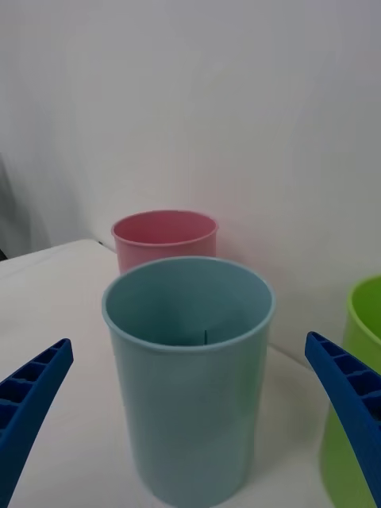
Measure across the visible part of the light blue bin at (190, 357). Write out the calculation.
Real span ≈ 13.3 cm
Opposite edges: (120, 382), (261, 382)
Span in the image = 261 − 120 = 141 px
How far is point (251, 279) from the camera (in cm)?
33.8
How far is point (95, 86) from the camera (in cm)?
74.9
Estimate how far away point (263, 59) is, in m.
0.410
